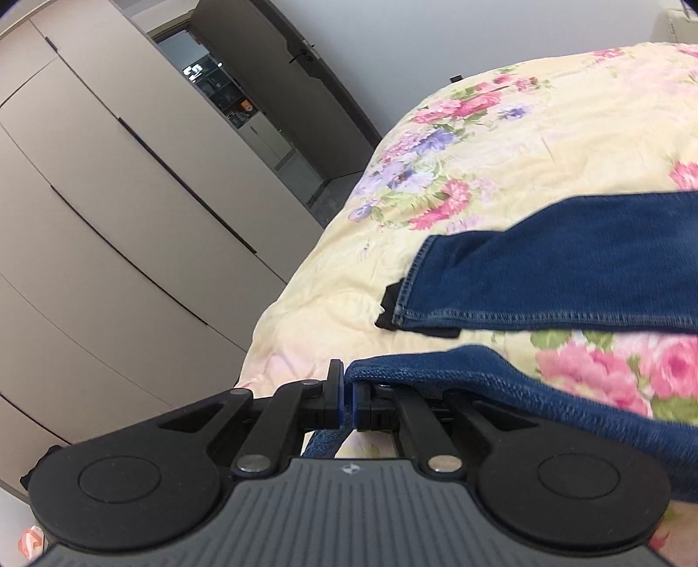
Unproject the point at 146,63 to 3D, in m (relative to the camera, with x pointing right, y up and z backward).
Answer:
(-1.032, 1.154, -1.092)

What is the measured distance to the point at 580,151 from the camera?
1.320 ft

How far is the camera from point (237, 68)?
7.089 ft

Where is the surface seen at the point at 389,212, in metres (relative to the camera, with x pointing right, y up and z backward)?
(0.074, 0.149, -0.601)

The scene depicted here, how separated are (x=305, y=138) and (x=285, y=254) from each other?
1394 millimetres

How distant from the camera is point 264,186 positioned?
1669 millimetres

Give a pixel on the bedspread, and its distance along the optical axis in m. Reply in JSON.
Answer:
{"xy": [501, 152], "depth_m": 0.529}

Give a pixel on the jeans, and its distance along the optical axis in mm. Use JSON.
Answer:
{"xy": [567, 271], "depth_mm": 306}

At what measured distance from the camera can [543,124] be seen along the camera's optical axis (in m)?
0.50

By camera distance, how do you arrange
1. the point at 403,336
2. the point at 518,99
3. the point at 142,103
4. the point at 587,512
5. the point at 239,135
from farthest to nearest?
the point at 239,135 → the point at 142,103 → the point at 518,99 → the point at 403,336 → the point at 587,512

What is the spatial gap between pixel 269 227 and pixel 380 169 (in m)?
1.07

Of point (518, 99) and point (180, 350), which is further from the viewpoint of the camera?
point (180, 350)

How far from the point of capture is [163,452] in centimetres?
5.8

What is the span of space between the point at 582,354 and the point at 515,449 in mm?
265

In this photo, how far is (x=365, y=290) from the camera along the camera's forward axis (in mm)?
511

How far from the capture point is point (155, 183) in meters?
1.27

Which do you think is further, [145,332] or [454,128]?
[145,332]

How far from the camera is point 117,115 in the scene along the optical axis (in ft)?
3.47

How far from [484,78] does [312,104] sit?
1.74m
